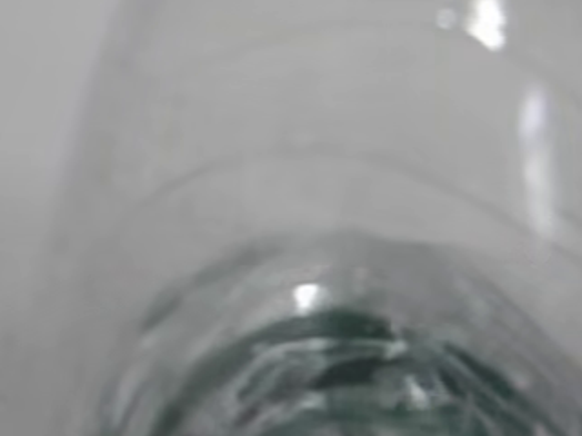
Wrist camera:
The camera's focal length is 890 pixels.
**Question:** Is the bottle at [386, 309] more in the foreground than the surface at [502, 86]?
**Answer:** yes

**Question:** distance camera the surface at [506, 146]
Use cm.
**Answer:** roughly 30.4cm

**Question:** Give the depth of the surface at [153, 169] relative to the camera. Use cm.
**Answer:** roughly 29.5cm

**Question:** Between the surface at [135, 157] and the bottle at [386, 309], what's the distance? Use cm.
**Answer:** roughly 11.0cm

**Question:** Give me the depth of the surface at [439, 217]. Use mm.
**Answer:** roughly 273mm

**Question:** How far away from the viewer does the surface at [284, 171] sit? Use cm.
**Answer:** roughly 29.1cm

